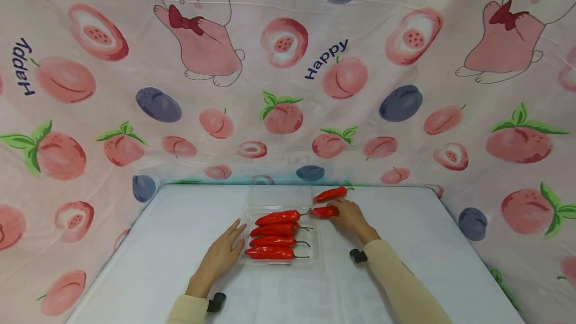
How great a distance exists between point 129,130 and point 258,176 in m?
0.418

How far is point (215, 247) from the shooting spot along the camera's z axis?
0.512m

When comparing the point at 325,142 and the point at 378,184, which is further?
the point at 378,184

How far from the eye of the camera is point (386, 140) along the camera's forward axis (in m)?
0.629

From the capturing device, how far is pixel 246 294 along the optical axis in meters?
0.513

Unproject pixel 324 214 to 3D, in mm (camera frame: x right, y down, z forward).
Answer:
(112, 172, 648)

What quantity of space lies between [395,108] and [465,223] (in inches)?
17.25

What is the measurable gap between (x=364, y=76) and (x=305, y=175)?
0.414 metres

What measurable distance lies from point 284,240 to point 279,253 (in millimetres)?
42

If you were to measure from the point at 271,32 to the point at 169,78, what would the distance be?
0.835ft

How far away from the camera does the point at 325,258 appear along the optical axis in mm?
579

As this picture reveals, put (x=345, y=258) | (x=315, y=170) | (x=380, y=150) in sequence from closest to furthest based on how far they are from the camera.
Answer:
(x=345, y=258) → (x=380, y=150) → (x=315, y=170)

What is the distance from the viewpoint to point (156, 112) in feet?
1.814

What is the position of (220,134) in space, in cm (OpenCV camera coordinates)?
(-18.6, -8.9, 60.1)

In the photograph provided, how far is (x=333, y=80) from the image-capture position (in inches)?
19.41

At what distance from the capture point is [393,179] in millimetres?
763

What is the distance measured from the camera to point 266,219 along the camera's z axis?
0.615 meters

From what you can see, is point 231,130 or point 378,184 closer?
point 231,130

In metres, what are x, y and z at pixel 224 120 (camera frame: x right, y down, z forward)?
(-0.163, -0.124, 0.564)

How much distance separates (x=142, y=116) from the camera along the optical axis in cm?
56.9

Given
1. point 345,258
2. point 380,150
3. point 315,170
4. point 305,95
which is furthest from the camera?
point 315,170

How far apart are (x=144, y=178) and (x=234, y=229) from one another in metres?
0.397

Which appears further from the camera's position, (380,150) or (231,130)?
(380,150)
